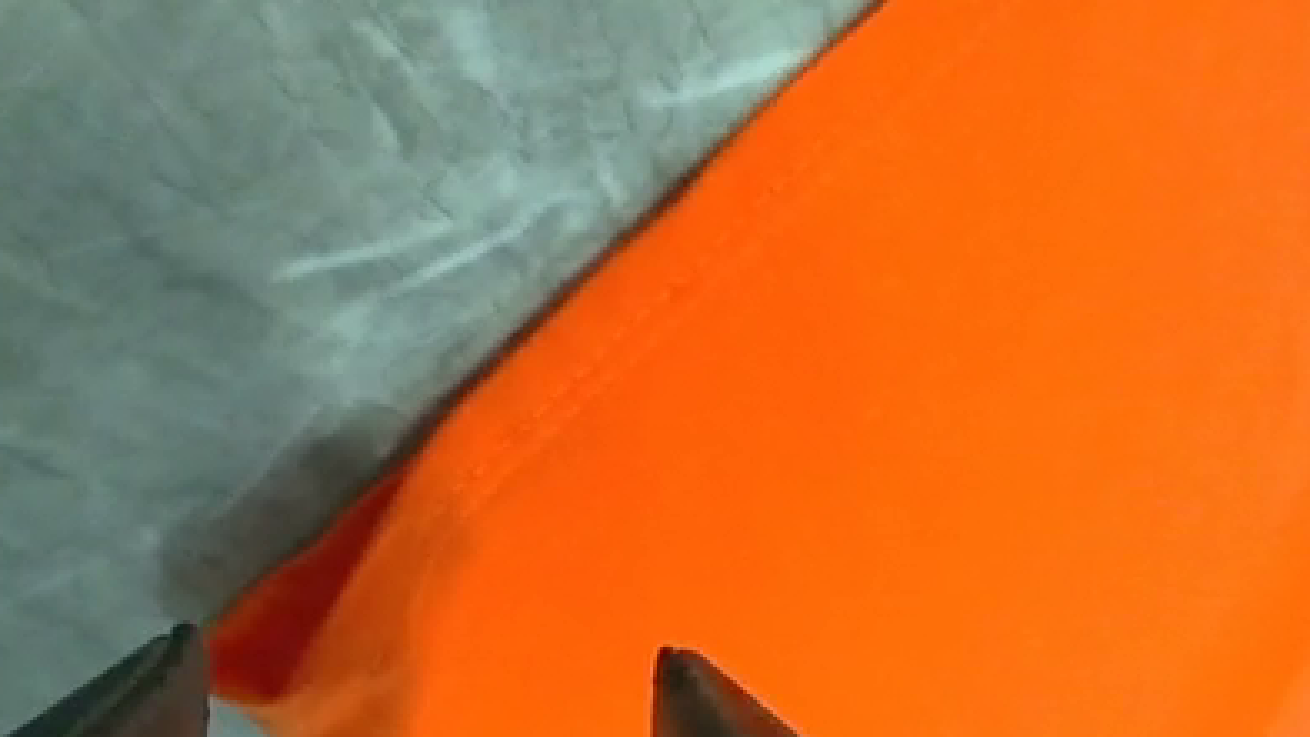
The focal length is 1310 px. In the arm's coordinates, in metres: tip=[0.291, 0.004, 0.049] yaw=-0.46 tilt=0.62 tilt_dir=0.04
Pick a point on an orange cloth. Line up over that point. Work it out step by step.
Orange cloth: at (1065, 408)
Where the gripper would land: (279, 502)
Gap right in the image ≈ 0.168 m
Gap up in the image ≈ -0.031 m (measured parallel to the ground, though from here the point appears above the landing spot)
Image right, in the arm's axes = (cos(yaw), sin(yaw)) = (cos(-0.46), sin(-0.46)) = (0.896, -0.444)
Image up, in the arm's axes = (-sin(yaw), cos(yaw)) = (0.444, 0.896)
Move = gap right * image right + gap up * image up = 0.168 * (0.896, -0.444) + (-0.031) * (0.444, 0.896) = (0.137, -0.102) m
New position = tip + move = (0.291, 0.004) + (0.137, -0.102) = (0.428, -0.098) m
Length of the move = sqrt(0.137^2 + (-0.102)^2) = 0.171 m
Lined up already (within 0.02 m)? 0.171 >= 0.02, so no
